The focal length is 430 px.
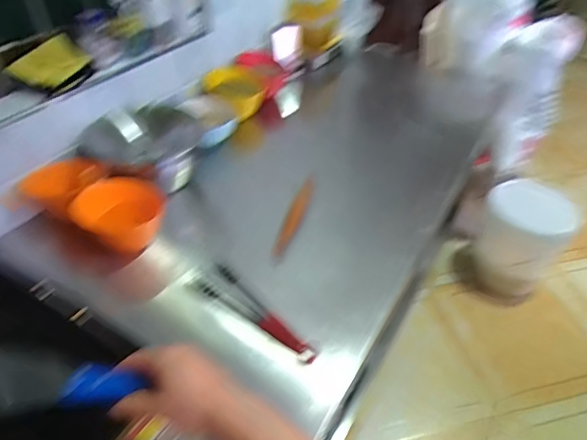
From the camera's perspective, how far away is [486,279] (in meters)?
1.817

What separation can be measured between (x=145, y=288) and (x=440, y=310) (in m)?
1.338

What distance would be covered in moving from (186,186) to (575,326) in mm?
1583

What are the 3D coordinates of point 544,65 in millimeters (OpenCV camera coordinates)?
(919, -568, 1591)

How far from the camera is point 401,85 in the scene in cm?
169.3

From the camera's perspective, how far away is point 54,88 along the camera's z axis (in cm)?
92.4

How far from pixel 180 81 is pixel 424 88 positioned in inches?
38.00

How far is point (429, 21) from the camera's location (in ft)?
5.628

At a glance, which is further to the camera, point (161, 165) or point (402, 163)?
point (402, 163)

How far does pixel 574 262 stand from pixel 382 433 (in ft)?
4.009

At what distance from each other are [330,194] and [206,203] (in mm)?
332

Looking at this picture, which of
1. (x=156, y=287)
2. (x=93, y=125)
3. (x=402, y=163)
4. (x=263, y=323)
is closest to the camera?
(x=263, y=323)

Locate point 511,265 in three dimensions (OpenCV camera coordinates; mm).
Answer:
(901, 190, 1791)

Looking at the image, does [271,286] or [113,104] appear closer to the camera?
[271,286]

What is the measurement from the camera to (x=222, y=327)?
0.788 m

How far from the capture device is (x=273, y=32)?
4.803 feet

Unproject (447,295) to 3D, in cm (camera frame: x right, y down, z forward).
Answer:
(65.2, 31.7, 183.3)

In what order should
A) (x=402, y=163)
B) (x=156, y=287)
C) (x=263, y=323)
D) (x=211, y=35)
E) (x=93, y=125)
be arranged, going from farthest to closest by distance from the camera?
(x=402, y=163)
(x=211, y=35)
(x=93, y=125)
(x=156, y=287)
(x=263, y=323)

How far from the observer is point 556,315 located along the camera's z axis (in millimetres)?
1733

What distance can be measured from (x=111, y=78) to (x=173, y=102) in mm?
218

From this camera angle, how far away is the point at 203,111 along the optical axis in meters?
1.236

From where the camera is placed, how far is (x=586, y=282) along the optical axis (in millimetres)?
1974

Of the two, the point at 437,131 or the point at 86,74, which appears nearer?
the point at 86,74
